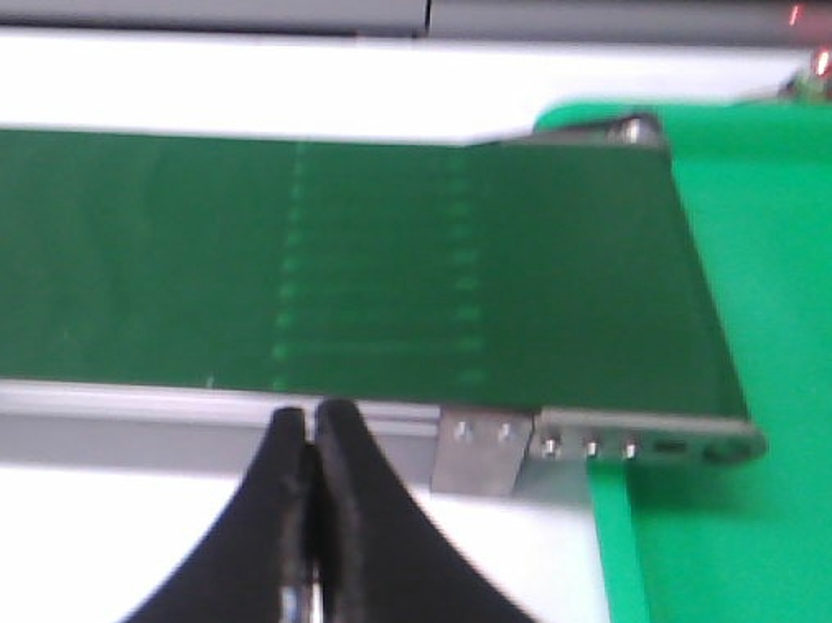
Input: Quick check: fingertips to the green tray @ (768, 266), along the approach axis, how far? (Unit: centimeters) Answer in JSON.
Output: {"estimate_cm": 29.8}
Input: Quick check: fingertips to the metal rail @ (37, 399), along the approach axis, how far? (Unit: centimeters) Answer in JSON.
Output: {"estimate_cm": 17.4}
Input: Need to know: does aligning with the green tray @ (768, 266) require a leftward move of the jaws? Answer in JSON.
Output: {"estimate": false}
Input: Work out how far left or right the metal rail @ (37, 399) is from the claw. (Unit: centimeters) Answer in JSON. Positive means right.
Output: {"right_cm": -10.9}
